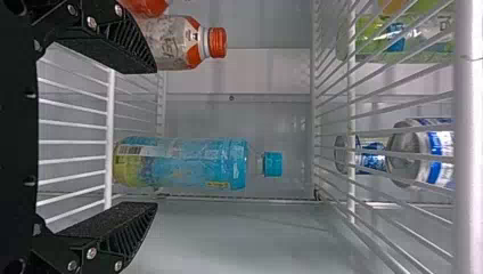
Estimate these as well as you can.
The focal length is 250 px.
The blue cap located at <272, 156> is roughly 2 cm across.
